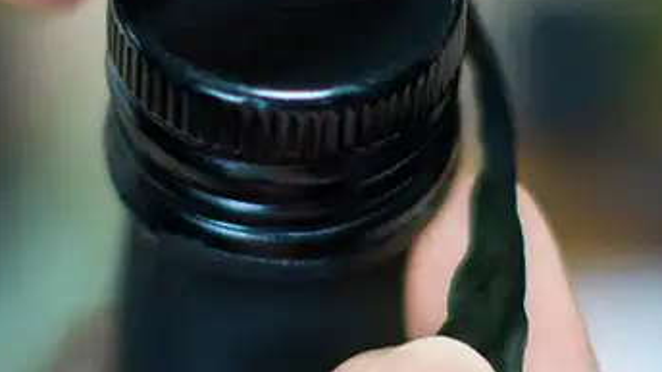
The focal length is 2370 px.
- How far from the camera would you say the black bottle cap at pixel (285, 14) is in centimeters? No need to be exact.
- Approximately 21 cm.
